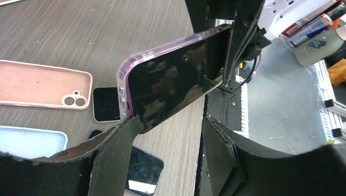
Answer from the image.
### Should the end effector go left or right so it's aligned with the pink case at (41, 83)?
left

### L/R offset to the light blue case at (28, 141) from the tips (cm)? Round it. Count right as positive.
-22

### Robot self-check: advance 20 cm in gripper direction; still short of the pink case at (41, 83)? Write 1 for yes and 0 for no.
0

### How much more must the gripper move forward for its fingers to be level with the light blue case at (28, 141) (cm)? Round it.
4

